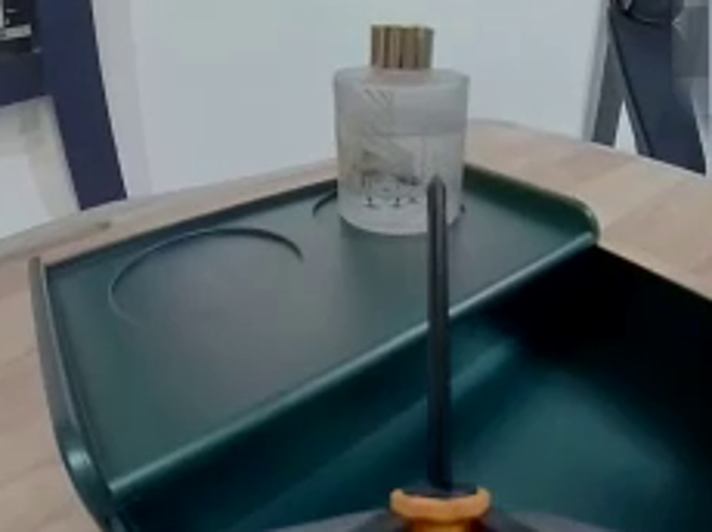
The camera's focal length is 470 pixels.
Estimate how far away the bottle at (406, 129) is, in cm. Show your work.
Physical size: about 6.0 cm
Endpoints: (335, 129), (465, 129)
Size in the image = 465 - 335 = 130 px
Distance from the camera = focal length * physical size / size in the image = 470 * 6.0 / 130 = 21.7 cm
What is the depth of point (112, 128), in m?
0.636
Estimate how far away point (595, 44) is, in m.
1.481
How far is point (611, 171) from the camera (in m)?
0.548
